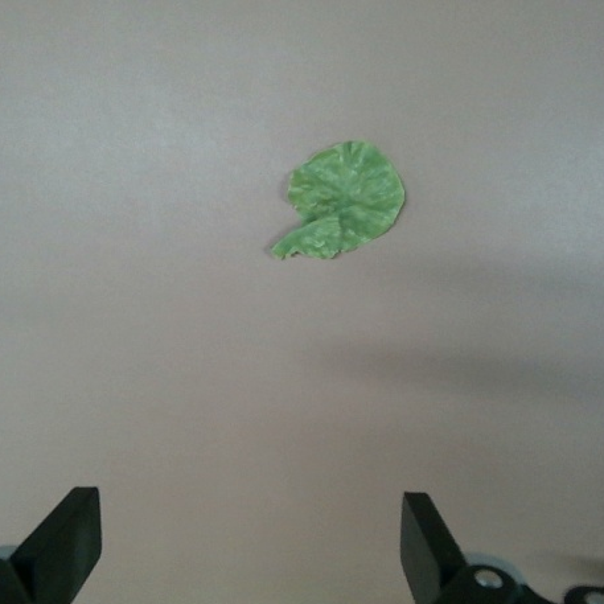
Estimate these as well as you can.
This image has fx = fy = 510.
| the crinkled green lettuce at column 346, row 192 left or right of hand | right |
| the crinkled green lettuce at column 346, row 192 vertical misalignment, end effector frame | up 0.164 m |
